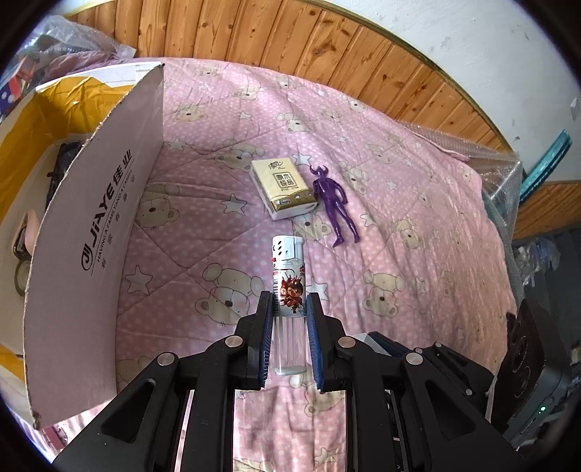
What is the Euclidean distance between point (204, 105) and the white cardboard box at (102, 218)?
28.1cm
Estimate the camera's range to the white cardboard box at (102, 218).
11.9cm
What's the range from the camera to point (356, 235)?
26.7cm
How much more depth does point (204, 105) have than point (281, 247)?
17.7cm
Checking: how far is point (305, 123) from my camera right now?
34.4cm
